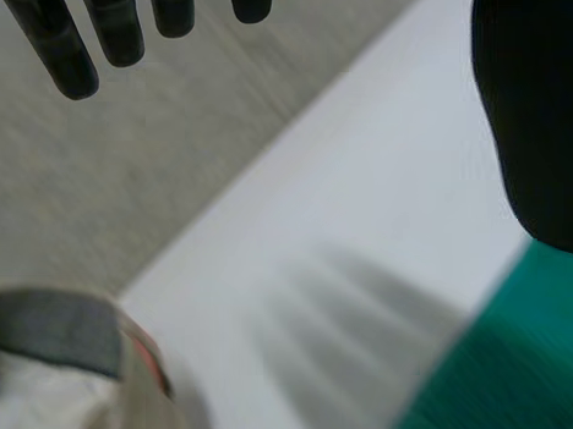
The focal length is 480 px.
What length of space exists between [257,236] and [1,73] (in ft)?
1.156

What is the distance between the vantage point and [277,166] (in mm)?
565

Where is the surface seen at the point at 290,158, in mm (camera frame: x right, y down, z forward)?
(5, -65, 555)

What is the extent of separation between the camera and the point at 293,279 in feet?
1.164

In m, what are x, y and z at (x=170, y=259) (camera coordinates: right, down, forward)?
(-0.143, 0.056, 0.590)

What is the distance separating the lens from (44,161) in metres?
0.559

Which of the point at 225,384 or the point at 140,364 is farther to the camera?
the point at 225,384

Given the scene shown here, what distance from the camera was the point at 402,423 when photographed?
0.206 m

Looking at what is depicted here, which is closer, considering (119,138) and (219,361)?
(219,361)

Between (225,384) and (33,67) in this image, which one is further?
(33,67)

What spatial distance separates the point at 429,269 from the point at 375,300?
35 millimetres

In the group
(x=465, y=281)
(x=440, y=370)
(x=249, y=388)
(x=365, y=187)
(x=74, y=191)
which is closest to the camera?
(x=440, y=370)

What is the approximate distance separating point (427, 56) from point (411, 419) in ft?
1.298

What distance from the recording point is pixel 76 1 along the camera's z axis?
533mm

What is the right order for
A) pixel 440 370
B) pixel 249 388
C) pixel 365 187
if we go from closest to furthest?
pixel 440 370 < pixel 249 388 < pixel 365 187

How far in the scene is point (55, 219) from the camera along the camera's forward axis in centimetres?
57.6

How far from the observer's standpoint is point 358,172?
40.9 centimetres

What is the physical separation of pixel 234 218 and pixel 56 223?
0.227 metres

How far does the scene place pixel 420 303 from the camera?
0.253 metres

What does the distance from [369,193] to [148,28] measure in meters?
0.368

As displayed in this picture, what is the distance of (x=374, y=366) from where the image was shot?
244mm

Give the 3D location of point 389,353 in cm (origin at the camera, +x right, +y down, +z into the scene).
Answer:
(5.1, 6.9, 24.3)

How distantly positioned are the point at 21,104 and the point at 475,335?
53.7cm
